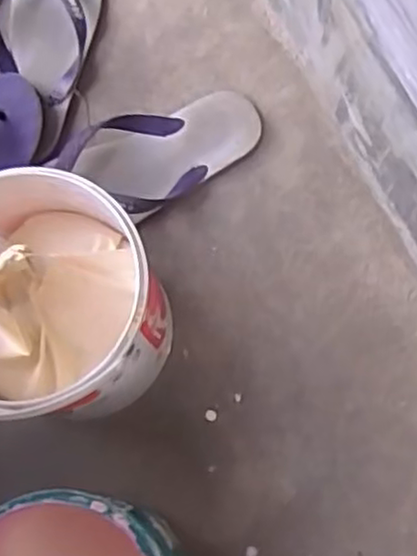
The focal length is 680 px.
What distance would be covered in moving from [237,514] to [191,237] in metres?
0.273

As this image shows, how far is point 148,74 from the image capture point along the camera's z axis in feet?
2.385

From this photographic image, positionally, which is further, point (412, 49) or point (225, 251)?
point (225, 251)

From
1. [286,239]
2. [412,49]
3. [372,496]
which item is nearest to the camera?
[412,49]

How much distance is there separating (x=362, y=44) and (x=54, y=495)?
43.1 cm

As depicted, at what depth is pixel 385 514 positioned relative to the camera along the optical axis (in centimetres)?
60.7

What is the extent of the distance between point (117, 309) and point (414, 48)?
301mm

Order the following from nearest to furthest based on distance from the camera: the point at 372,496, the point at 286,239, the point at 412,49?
the point at 412,49 < the point at 372,496 < the point at 286,239

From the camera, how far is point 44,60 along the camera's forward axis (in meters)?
0.726

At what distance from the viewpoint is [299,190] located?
2.250ft

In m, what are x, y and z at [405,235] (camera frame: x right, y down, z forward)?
(0.188, -0.040, 0.647)

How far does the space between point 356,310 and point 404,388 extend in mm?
86

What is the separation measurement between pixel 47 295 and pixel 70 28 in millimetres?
332

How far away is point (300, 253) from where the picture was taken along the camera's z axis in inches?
26.45

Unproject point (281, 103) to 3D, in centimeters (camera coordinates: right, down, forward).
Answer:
(7.5, -17.8, 70.5)

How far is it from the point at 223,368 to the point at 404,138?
26.6 centimetres

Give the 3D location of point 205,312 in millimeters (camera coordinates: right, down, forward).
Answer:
(-2, 35, 668)

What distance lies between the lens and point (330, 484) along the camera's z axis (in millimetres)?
620

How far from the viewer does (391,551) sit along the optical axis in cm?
59.7

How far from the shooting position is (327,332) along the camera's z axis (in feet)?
2.131

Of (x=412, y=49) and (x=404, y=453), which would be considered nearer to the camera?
(x=412, y=49)

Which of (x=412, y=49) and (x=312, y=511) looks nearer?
(x=412, y=49)

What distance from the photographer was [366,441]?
0.625 metres
